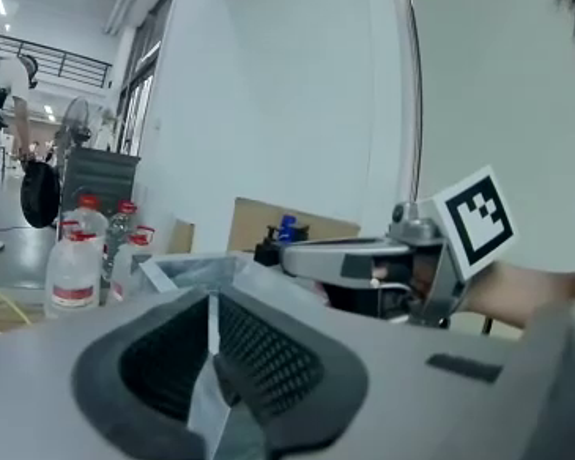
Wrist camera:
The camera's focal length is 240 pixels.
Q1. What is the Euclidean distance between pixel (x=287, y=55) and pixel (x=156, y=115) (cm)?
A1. 161.6 cm

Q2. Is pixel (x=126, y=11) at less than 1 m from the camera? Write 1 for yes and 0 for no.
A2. 0

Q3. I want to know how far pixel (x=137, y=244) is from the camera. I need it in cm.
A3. 107.4 cm

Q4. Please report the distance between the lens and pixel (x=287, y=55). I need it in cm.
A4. 93.1 cm

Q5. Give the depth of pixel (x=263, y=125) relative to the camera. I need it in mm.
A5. 1041 mm

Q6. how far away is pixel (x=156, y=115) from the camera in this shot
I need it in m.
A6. 1.874 m

